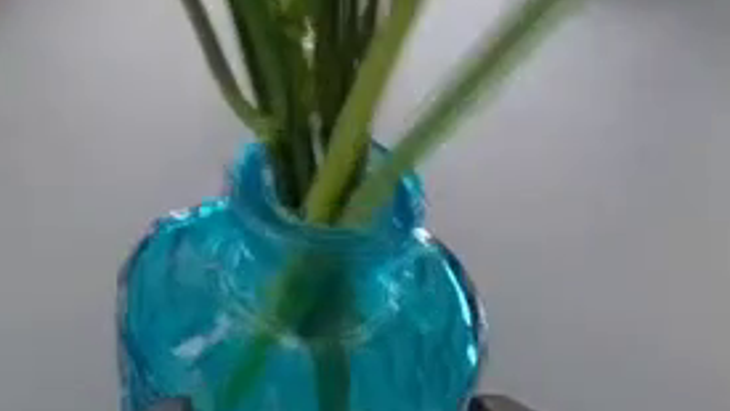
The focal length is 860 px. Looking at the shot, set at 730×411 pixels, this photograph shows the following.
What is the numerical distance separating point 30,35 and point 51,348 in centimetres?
17.1

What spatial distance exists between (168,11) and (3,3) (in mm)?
71

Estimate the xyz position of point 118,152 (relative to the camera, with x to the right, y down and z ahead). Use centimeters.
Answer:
(-8.8, -1.9, 29.9)

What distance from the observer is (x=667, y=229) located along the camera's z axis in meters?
0.32

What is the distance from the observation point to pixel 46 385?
0.708ft

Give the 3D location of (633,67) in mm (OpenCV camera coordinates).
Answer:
(119, -61, 417)

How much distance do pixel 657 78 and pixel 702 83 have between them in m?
0.02

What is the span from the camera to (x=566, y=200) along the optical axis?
326mm

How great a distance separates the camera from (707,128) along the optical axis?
0.39 m

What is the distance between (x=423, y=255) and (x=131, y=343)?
4.7 cm

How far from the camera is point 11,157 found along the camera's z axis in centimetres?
28.5

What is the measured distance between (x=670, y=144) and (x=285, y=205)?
0.946 ft

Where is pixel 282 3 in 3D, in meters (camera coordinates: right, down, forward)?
(-0.010, -0.023, 0.099)

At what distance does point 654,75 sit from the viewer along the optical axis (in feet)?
1.35

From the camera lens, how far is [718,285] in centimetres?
30.3

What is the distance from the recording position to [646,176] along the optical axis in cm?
34.7

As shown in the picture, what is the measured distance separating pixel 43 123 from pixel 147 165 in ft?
0.14

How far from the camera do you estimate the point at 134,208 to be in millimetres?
277
